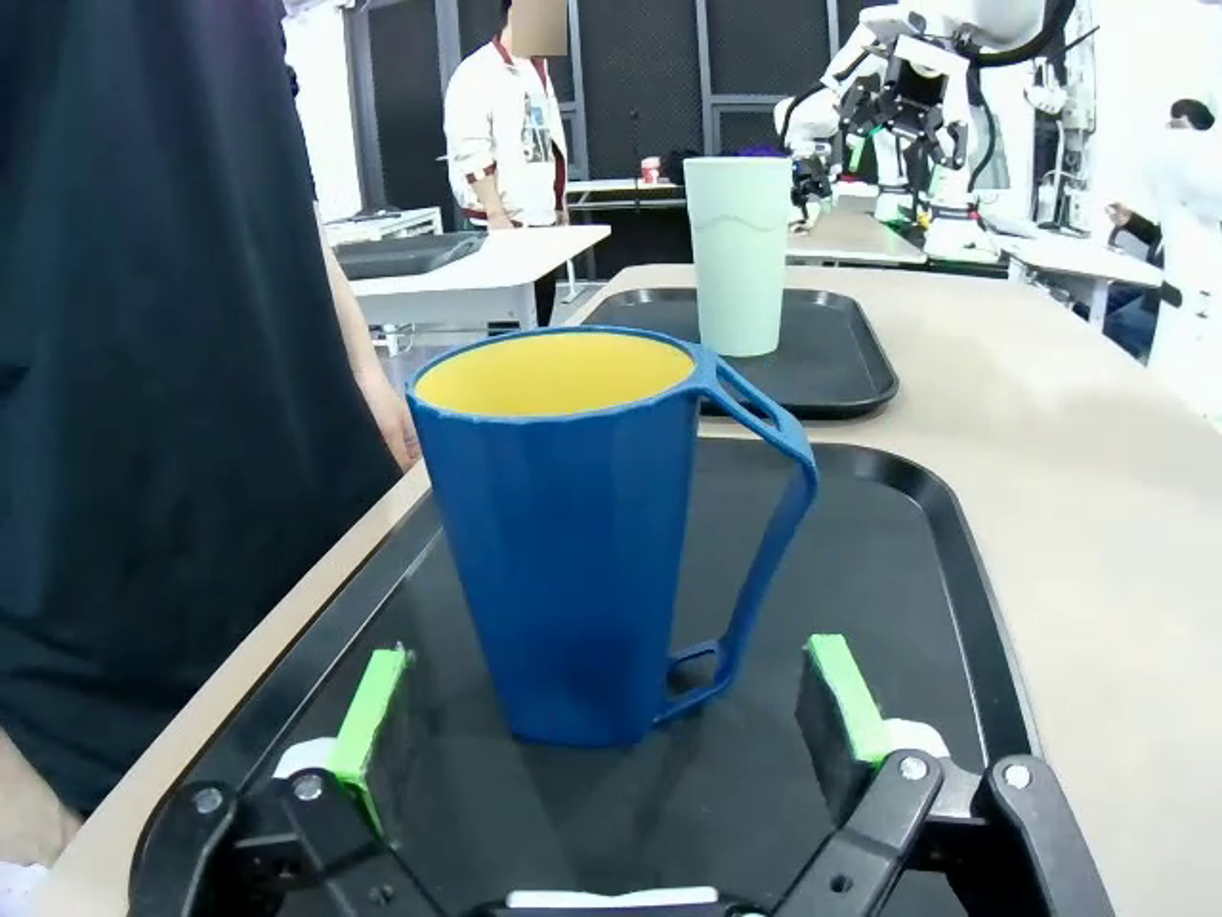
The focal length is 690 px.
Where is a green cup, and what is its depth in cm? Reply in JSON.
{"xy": [736, 195], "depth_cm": 48.7}
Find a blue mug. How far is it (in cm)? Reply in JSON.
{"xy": [558, 434], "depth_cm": 14.6}
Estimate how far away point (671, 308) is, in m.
0.69
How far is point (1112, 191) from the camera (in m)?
3.49
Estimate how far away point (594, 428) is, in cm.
14.7
